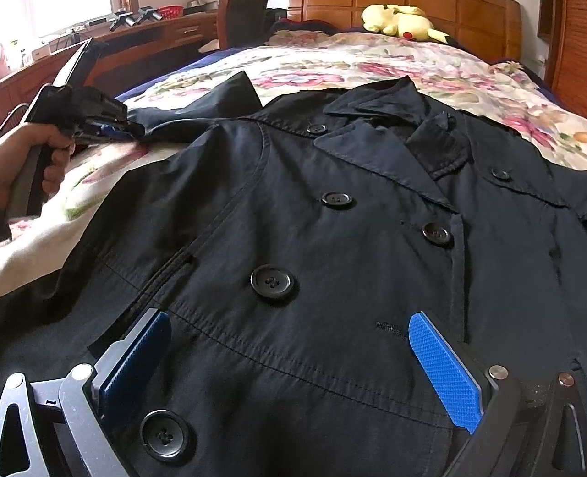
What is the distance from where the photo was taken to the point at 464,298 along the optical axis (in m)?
0.145

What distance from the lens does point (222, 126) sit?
11.31 inches

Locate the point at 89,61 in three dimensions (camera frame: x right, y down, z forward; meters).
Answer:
(-0.236, -0.202, 0.211)

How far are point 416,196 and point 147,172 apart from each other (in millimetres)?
228

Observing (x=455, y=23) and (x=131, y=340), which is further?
(x=455, y=23)

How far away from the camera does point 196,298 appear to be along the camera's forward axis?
0.468ft

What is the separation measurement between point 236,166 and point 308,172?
0.064 meters

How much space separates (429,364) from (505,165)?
29.2cm

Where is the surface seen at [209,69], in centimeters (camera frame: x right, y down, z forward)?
(-25.5, -50.9, 71.5)

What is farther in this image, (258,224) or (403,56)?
(403,56)

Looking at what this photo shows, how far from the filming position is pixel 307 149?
276 millimetres

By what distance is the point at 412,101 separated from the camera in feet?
1.195

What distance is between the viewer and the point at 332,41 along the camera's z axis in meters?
1.108

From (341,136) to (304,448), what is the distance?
290mm

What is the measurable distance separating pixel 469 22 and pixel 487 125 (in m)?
1.454

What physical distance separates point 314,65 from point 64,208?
69.8 cm

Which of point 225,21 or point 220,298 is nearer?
point 220,298

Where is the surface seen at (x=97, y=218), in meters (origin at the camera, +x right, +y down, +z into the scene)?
(-0.150, -0.014, 0.177)

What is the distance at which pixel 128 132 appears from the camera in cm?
30.1

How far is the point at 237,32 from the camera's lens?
3.362 ft

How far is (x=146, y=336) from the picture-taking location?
3.36 inches

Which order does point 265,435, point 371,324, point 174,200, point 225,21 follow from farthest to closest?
1. point 225,21
2. point 174,200
3. point 371,324
4. point 265,435

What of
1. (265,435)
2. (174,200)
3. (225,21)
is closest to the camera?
(265,435)
